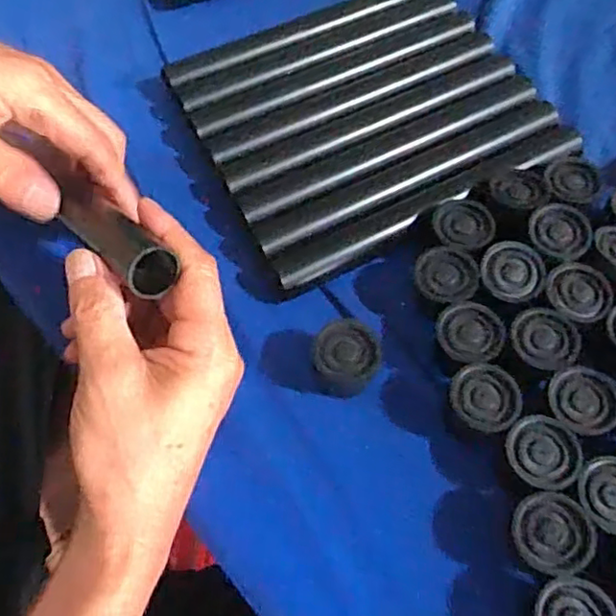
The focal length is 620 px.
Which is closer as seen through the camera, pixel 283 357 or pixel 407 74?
pixel 283 357

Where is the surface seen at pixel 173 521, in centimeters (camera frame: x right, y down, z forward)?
(-6.0, 9.5, 27.8)

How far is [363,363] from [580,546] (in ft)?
0.42

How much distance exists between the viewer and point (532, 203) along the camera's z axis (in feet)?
1.18

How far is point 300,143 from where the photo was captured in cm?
40.5

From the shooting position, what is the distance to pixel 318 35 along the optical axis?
45.0 cm

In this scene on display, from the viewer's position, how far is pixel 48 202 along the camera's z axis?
30.9cm

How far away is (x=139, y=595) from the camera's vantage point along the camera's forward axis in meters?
0.27

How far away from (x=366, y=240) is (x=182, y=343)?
0.14 metres

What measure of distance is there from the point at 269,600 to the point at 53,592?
12.9cm

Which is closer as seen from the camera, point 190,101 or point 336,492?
point 336,492

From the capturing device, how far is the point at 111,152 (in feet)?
1.07

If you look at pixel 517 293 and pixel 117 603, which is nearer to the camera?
pixel 117 603

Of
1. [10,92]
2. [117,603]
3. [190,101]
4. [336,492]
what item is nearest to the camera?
[117,603]

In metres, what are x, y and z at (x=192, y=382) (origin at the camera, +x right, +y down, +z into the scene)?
(-0.049, 0.032, 0.265)

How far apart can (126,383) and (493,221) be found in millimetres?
222

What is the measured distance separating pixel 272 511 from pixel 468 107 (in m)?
0.29

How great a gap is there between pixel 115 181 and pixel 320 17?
0.742ft

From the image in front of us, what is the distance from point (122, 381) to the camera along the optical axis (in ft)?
0.86

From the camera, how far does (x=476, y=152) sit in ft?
1.32

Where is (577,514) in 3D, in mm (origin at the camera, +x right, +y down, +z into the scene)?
(121, 93, 279)

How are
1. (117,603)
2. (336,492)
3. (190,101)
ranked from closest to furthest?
1. (117,603)
2. (336,492)
3. (190,101)

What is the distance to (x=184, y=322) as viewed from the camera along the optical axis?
274 mm
